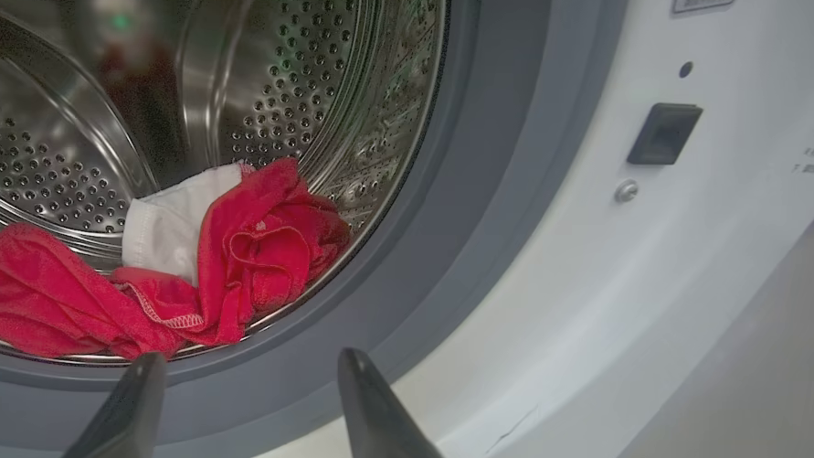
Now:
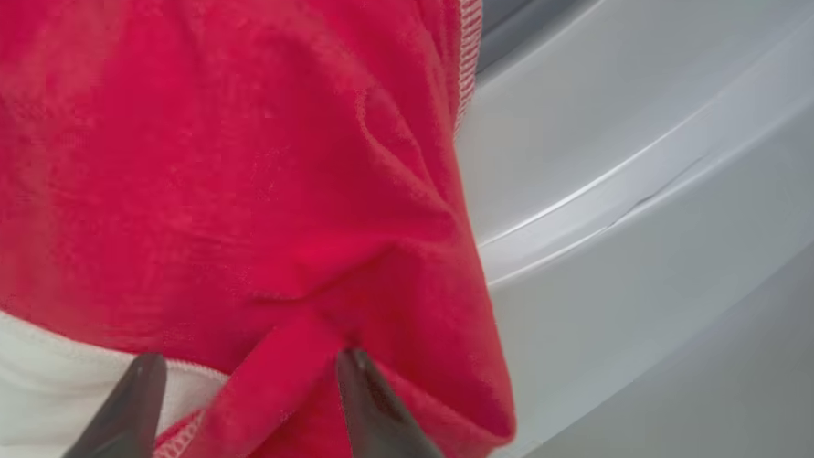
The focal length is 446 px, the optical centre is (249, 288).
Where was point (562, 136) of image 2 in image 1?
[449, 403]
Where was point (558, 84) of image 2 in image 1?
[436, 381]
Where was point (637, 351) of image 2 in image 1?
out of view
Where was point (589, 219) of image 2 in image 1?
[482, 447]
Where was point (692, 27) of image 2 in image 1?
[513, 343]
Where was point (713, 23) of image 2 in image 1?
[526, 338]
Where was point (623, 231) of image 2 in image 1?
[508, 450]
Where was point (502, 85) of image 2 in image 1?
[399, 388]
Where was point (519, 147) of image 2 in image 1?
[422, 412]
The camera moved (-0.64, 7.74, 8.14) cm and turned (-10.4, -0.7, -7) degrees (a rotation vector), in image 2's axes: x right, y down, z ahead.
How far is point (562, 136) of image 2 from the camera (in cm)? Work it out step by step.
In image 1: (449, 403)
Lens distortion: small
Corrected for the turn = (449, 403) rotated by (10.4, 0.7, 7) degrees = (438, 343)
Disparity in y = 343 - 136 = 207 px
Pixels from centre = 343 - 288 = 55 px
Depth = (focal length * move down - pixels from centre * move ahead) / disparity = (446 * 7.74 - 55 * 8.14) / 207 = (3452.04 - 447.7) / 207 = 3004.34 / 207 = 14.5 cm
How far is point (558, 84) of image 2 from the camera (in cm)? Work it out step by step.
In image 1: (436, 381)
Lens distortion: too large to triangulate
Depth: about 13.0 cm
